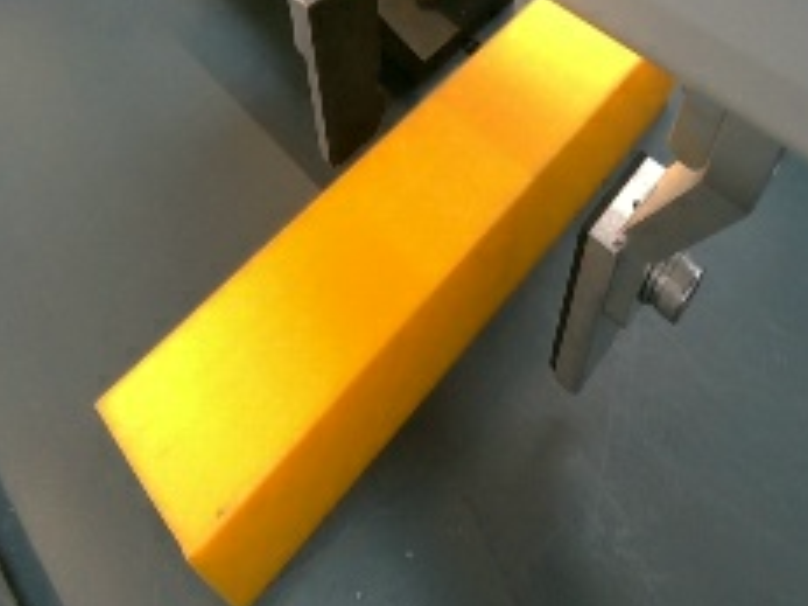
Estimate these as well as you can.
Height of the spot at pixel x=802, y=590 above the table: 0.000 metres
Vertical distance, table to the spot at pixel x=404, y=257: 0.037 metres
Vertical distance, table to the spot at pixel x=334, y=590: 0.000 metres
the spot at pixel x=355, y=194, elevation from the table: 0.037 metres
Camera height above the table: 0.142 metres
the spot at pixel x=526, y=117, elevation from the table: 0.037 metres
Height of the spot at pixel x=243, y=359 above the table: 0.037 metres
